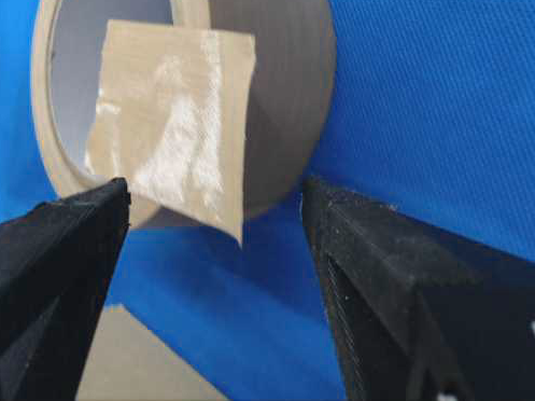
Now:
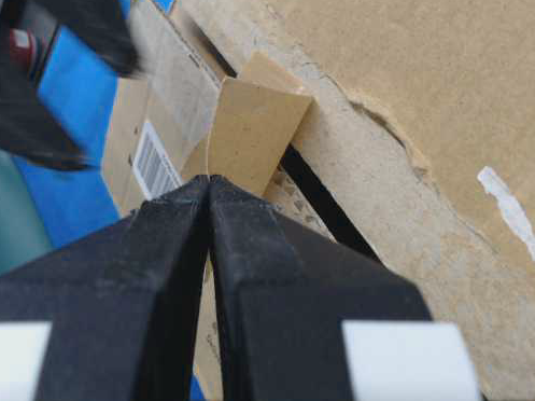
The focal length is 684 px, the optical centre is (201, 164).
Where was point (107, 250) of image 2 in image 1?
on the gripper
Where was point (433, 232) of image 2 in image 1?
out of view
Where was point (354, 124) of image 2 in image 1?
out of view
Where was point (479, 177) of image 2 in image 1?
out of view
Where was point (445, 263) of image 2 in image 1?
out of view
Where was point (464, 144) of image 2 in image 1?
out of view
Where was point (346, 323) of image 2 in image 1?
moved
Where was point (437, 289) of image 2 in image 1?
out of view
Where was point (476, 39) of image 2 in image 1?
out of view
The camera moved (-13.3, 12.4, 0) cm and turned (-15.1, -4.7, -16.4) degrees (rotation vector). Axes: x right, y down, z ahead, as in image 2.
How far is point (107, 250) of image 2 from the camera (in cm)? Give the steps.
In image 1: it moves with the camera, so can't triangulate
Depth by eye ≈ 9.1 cm
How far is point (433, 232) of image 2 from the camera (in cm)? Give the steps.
In image 1: out of view, so can't triangulate
Depth by eye ≈ 16.3 cm
